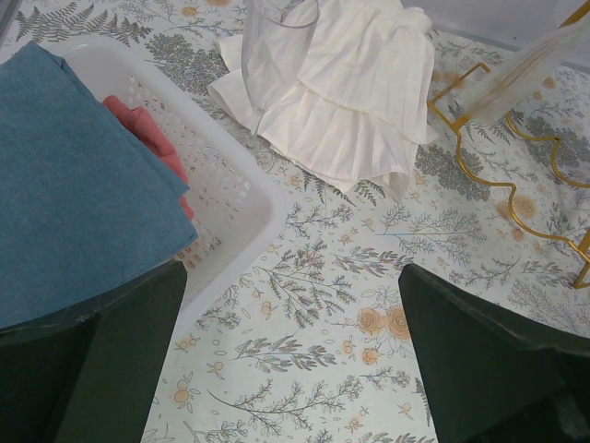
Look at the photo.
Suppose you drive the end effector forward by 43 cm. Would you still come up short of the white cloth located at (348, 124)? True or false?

false

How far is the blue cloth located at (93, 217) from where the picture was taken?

29.2 cm

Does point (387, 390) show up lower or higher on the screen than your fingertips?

lower

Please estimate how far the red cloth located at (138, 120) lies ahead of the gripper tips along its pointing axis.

21.9 cm

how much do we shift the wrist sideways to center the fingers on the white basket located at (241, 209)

left 5.1 cm

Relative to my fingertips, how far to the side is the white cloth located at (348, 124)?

right 7.1 cm

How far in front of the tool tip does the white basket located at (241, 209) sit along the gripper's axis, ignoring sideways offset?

15.7 cm

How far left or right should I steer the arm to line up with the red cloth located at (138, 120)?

left 14.9 cm

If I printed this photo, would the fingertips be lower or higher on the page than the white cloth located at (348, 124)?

lower

